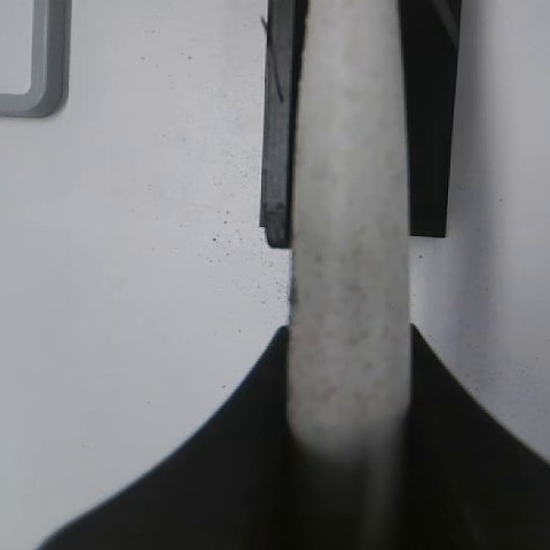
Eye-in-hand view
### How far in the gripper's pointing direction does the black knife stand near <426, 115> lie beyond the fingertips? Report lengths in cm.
13.2

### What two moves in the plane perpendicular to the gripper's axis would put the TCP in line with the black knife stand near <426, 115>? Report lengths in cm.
right 3.4; up 3.0

